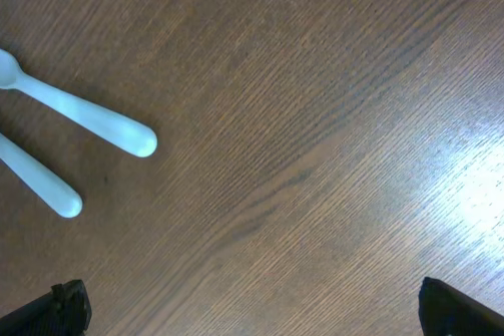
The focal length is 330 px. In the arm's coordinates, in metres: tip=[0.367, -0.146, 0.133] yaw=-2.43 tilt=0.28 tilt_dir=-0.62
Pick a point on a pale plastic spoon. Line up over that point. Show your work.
Pale plastic spoon: at (3, 150)
Spot straight below the gripper: (259, 198)
Offset right in the picture ≈ -0.185 m
Offset up in the picture ≈ 0.032 m
Picture right, in the arm's axes = (cos(yaw), sin(yaw)) = (cos(-2.43), sin(-2.43)) = (-0.757, -0.653)
Picture up, in the arm's axes = (-sin(yaw), cos(yaw)) = (0.653, -0.757)
Move = offset right × picture right + offset up × picture up = -0.185 × (-0.757, -0.653) + 0.032 × (0.653, -0.757) = (0.161, 0.097) m
Goal = tip + move = (0.367, -0.146) + (0.161, 0.097) = (0.528, -0.049) m
Length of the move = √(0.161² + 0.097²) = 0.188 m
Lined up before moving (within 0.02 m)? 0.188 ≥ 0.02, so no
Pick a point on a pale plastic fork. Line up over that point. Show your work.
Pale plastic fork: at (59, 100)
Spot straight below the gripper: (259, 198)
Offset right in the picture ≈ -0.138 m
Offset up in the picture ≈ 0.068 m
Picture right, in the arm's axes = (cos(yaw), sin(yaw)) = (cos(-2.43), sin(-2.43)) = (-0.757, -0.653)
Picture up, in the arm's axes = (-sin(yaw), cos(yaw)) = (0.653, -0.757)
Move = offset right × picture right + offset up × picture up = -0.138 × (-0.757, -0.653) + 0.068 × (0.653, -0.757) = (0.149, 0.039) m
Goal = tip + move = (0.367, -0.146) + (0.149, 0.039) = (0.516, -0.107) m
Length of the move = √(0.149² + 0.039²) = 0.154 m
Lined up before moving (within 0.02 m)? 0.154 ≥ 0.02, so no
